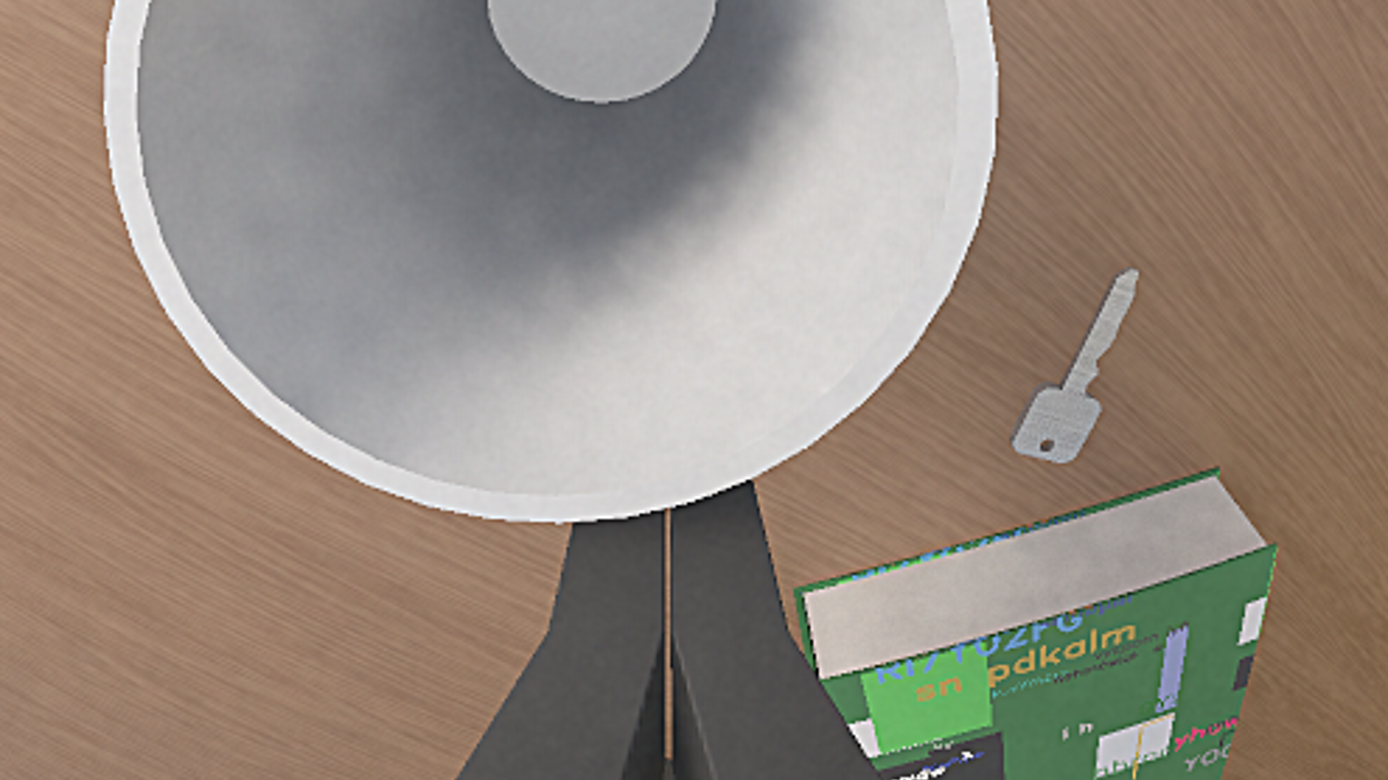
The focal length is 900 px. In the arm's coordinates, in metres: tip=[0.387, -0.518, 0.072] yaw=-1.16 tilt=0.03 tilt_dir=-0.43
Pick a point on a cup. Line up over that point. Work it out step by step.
Cup: at (550, 96)
Where the gripper would land: (658, 244)
Gap right in the picture ~ -0.020 m
Gap up in the picture ~ 0.033 m
Picture right, in the arm's axes = (cos(yaw), sin(yaw)) = (cos(-1.16), sin(-1.16)) = (0.399, -0.917)
Picture up, in the arm's axes = (-sin(yaw), cos(yaw)) = (0.917, 0.399)
Move = gap right * picture right + gap up * picture up = -0.020 * (0.399, -0.917) + 0.033 * (0.917, 0.399) = (0.022, 0.032) m
New position = tip + move = (0.387, -0.518) + (0.022, 0.032) = (0.409, -0.486) m
Length of the move = sqrt(0.022**2 + 0.032**2) = 0.039 m
Lined up to begin with (within 0.02 m)? 0.039 >= 0.02, so no
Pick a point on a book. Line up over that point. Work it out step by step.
Book: at (1052, 694)
Where the gripper would land: (658, 244)
Gap right in the picture ~ 0.101 m
Gap up in the picture ~ -0.106 m
Picture right, in the arm's axes = (cos(yaw), sin(yaw)) = (cos(-1.16), sin(-1.16)) = (0.399, -0.917)
Picture up, in the arm's axes = (-sin(yaw), cos(yaw)) = (0.917, 0.399)
Move = gap right * picture right + gap up * picture up = 0.101 * (0.399, -0.917) + (-0.106) * (0.917, 0.399) = (-0.057, -0.135) m
New position = tip + move = (0.387, -0.518) + (-0.057, -0.135) = (0.330, -0.653) m
Length of the move = sqrt((-0.057)**2 + (-0.135)**2) = 0.147 m
Lined up to begin with (within 0.02 m)? 0.147 >= 0.02, so no
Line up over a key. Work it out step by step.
Key: at (1069, 399)
Where the gripper would land: (658, 244)
Gap right in the picture ~ 0.097 m
Gap up in the picture ~ -0.036 m
Picture right, in the arm's axes = (cos(yaw), sin(yaw)) = (cos(-1.16), sin(-1.16)) = (0.399, -0.917)
Picture up, in the arm's axes = (-sin(yaw), cos(yaw)) = (0.917, 0.399)
Move = gap right * picture right + gap up * picture up = 0.097 * (0.399, -0.917) + (-0.036) * (0.917, 0.399) = (0.006, -0.103) m
New position = tip + move = (0.387, -0.518) + (0.006, -0.103) = (0.393, -0.621) m
Length of the move = sqrt(0.006**2 + (-0.103)**2) = 0.103 m
Lined up to begin with (within 0.02 m)? 0.103 >= 0.02, so no
